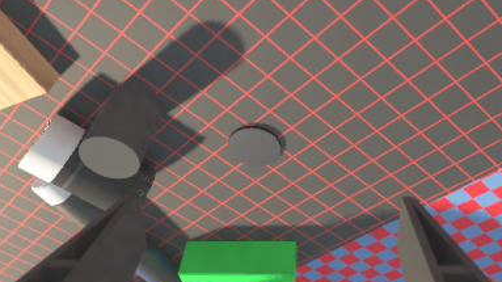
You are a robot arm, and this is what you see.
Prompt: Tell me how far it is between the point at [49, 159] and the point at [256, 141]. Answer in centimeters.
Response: 8.4

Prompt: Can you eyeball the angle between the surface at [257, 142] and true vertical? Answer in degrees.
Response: 90

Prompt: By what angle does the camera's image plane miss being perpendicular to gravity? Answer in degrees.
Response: 45

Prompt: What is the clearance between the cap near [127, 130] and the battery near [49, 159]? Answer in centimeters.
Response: 1.2

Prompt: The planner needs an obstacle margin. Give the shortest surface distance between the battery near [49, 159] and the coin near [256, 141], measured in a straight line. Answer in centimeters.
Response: 3.6

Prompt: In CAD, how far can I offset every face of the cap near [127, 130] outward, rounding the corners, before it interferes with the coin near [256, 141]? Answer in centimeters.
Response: 3.0

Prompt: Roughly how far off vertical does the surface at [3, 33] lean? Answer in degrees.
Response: 1

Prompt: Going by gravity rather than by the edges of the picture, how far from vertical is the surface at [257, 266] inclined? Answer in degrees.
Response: 1

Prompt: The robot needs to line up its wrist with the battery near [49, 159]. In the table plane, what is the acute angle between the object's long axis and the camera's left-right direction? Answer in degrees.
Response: 38

